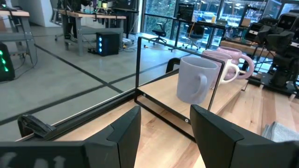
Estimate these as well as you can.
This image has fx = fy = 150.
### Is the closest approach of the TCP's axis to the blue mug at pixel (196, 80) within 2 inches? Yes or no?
no

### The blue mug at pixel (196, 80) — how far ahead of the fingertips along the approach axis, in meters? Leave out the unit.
0.219

